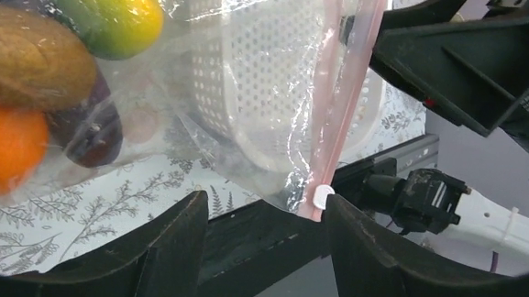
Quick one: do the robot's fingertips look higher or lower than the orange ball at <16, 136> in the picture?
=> The robot's fingertips are lower in the picture.
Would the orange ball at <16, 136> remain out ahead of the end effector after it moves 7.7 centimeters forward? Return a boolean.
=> False
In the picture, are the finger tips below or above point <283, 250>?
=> In the picture, the finger tips are above point <283, 250>.
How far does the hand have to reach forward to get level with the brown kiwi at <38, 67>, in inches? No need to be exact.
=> I'd say 2 inches.
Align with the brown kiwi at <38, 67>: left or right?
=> Left, that's it.
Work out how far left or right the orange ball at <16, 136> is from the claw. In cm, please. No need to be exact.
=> Looks like 13 centimeters left.
